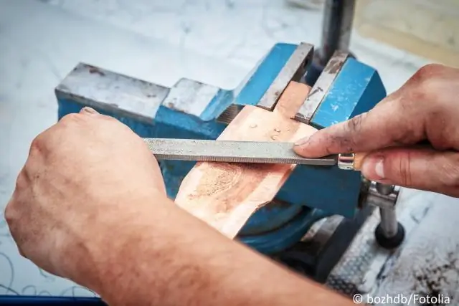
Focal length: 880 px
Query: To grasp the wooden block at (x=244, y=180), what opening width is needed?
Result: 0.053m
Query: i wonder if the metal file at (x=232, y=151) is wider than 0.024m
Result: No
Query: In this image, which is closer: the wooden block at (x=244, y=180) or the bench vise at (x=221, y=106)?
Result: The wooden block
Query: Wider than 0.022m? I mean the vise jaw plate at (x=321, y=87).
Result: No
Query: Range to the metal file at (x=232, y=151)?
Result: 0.591m
